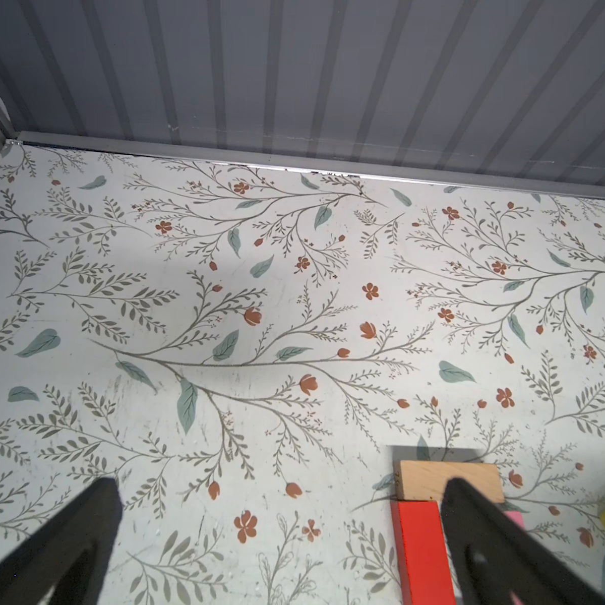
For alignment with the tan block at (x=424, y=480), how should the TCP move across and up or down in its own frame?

10.5 centimetres right and 13.0 centimetres down.

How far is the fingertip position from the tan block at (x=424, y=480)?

19.6 centimetres.

